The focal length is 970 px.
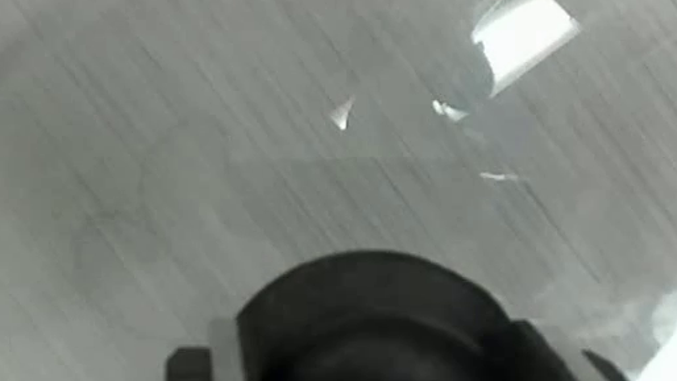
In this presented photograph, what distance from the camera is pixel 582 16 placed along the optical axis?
0.271 m

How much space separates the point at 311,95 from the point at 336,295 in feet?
0.391

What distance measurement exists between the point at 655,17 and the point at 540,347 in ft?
0.457

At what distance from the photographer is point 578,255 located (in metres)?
0.277

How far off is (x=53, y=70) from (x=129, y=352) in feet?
0.280

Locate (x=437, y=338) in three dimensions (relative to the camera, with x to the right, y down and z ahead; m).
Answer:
(0.016, 0.024, 0.155)

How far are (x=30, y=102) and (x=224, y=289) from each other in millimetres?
78

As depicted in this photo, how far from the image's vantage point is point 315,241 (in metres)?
0.276

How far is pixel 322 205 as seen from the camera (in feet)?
0.903

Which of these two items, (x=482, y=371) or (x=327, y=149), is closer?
(x=482, y=371)

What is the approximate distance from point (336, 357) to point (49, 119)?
154 mm

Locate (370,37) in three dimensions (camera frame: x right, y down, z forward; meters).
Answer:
(0.008, -0.041, 0.271)

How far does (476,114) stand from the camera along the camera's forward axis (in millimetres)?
273

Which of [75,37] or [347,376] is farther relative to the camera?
[75,37]

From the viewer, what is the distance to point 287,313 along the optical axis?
16.1 centimetres

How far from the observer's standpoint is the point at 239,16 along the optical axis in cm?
27.1

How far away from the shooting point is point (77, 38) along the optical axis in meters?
0.271

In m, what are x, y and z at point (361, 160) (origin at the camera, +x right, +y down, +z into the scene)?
(0.006, -0.008, 0.274)

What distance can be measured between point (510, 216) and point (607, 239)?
27 mm

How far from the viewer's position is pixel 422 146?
274 millimetres
